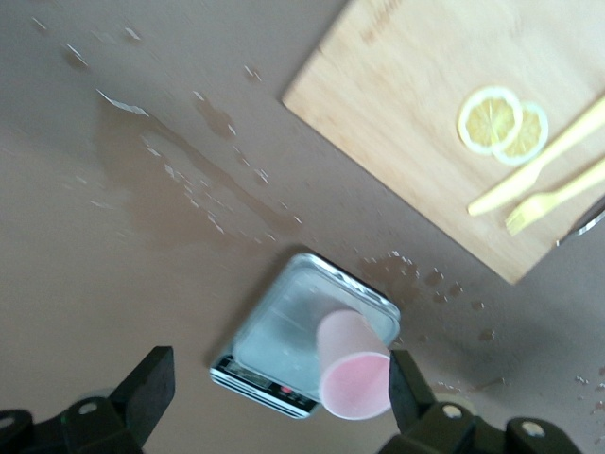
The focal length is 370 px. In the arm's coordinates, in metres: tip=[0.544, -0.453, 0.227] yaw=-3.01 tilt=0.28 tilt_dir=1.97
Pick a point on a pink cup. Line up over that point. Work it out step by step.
Pink cup: at (354, 357)
Where the gripper would land: (277, 210)
Offset right in the picture ≈ 0.059 m
Offset up in the picture ≈ -0.093 m
Picture right, in the arm's axes = (cos(yaw), sin(yaw)) = (cos(-3.01), sin(-3.01)) = (-0.991, -0.131)
Picture up, in the arm's axes = (-sin(yaw), cos(yaw)) = (0.131, -0.991)
Move = offset right · picture right + offset up · picture up = 0.059 · (-0.991, -0.131) + (-0.093) · (0.131, -0.991) = (-0.071, 0.084) m
Target = tip + move = (0.544, -0.453) + (-0.071, 0.084) = (0.473, -0.369) m
Distance to move = √((-0.071)² + 0.084²) = 0.110 m
Lined up before moving (within 0.02 m)? 0.110 ≥ 0.02, so no
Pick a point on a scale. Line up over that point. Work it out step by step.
Scale: at (269, 361)
Where the gripper would land: (277, 210)
Offset right in the picture ≈ -0.016 m
Offset up in the picture ≈ -0.166 m
Picture right, in the arm's axes = (cos(yaw), sin(yaw)) = (cos(-3.01), sin(-3.01)) = (-0.991, -0.131)
Picture up, in the arm's axes = (-sin(yaw), cos(yaw)) = (0.131, -0.991)
Move = offset right · picture right + offset up · picture up = -0.016 · (-0.991, -0.131) + (-0.166) · (0.131, -0.991) = (-0.006, 0.167) m
Target = tip + move = (0.544, -0.453) + (-0.006, 0.167) = (0.538, -0.286) m
Distance to move = √((-0.006)² + 0.167²) = 0.167 m
Lined up before moving (within 0.02 m)? 0.167 ≥ 0.02, so no
